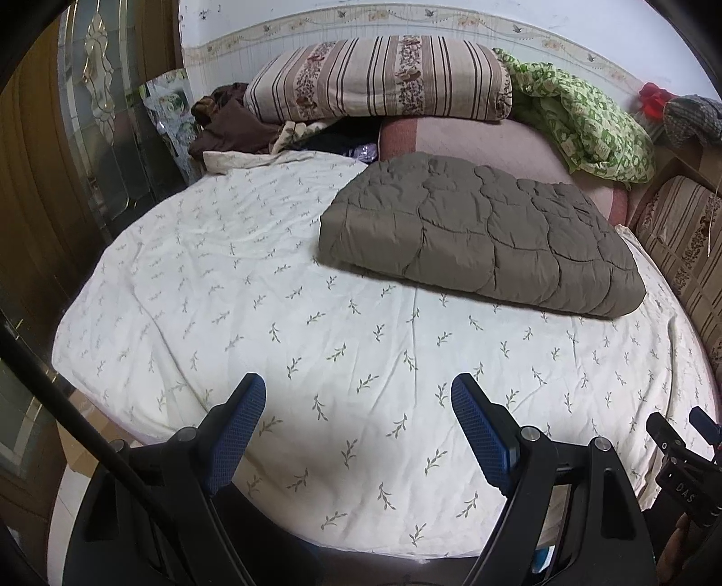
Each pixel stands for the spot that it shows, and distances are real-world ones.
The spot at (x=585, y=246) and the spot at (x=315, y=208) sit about 0.480 m from each other.
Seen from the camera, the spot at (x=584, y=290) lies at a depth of 0.286 m.
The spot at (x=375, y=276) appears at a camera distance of 0.386 m.
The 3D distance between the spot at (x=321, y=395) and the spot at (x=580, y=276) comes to 0.352 m.
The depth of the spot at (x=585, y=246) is 0.289 m.
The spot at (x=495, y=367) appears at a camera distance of 0.274 m.
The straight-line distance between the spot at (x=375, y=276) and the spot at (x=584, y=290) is 0.301 m.
